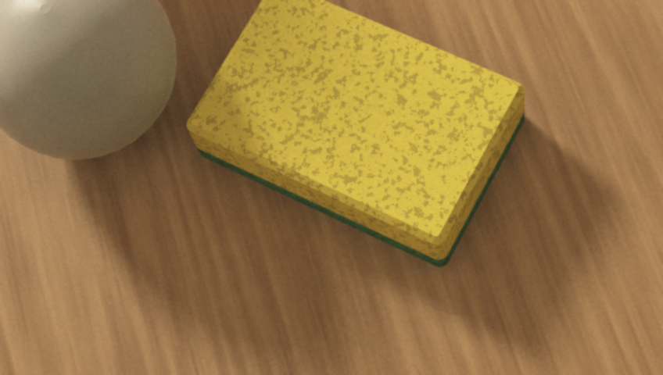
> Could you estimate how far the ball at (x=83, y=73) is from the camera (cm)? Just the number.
46.3
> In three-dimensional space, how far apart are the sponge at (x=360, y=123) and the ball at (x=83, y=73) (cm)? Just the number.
8.9
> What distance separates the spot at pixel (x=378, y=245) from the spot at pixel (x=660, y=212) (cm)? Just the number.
9.2
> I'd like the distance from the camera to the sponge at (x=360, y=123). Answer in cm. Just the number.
48.3
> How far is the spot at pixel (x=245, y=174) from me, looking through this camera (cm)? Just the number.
50.4
